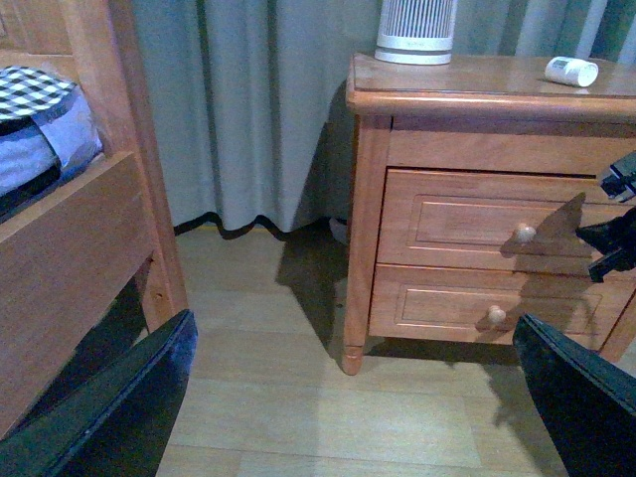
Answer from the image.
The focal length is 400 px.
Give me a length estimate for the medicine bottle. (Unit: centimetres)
6.1

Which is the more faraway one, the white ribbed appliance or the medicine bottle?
white ribbed appliance

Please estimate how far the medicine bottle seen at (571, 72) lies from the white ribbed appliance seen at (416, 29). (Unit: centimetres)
24.4

